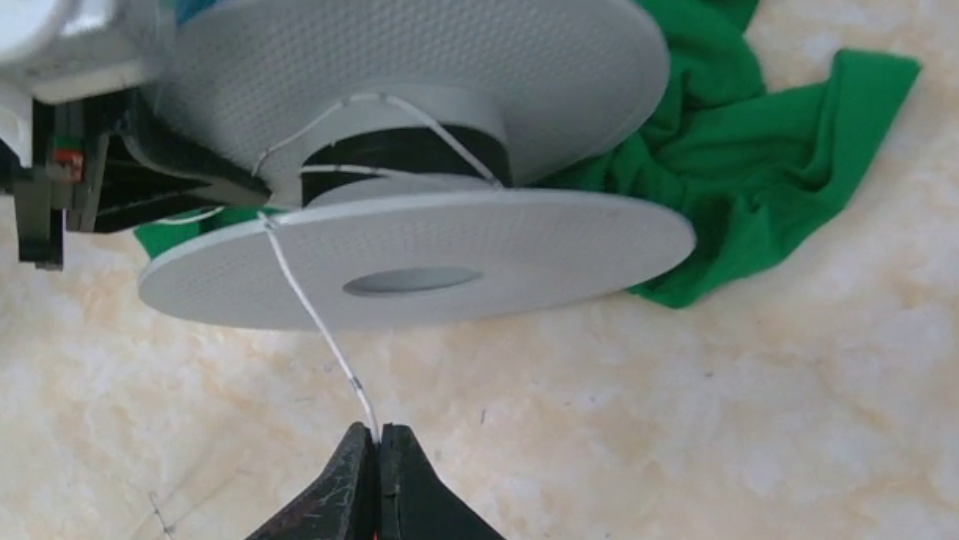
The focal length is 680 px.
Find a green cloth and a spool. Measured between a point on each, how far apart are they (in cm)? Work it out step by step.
Green cloth: at (746, 156), depth ≈ 30.9 cm
Spool: at (468, 72), depth ≈ 22.5 cm
Difference across the image ≈ 13.6 cm
Depth difference = 30.9 - 22.5 = 8.4 cm
Distance = √(difference across the image² + depth difference²) = √(13.6² + 8.4²) = 16.0 cm
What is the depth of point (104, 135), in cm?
20.1
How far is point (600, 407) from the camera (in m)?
0.335
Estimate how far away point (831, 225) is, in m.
0.309
